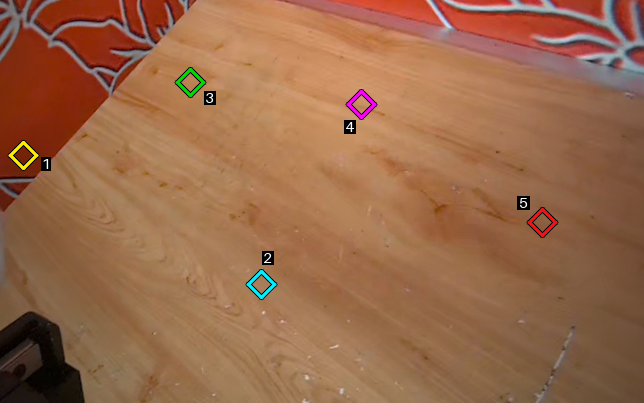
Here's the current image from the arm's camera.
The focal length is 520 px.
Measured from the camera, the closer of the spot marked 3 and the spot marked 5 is the spot marked 5.
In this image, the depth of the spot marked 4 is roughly 56 centimeters.
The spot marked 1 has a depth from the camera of 62 centimeters.
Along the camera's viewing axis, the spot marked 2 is 47 centimeters out.
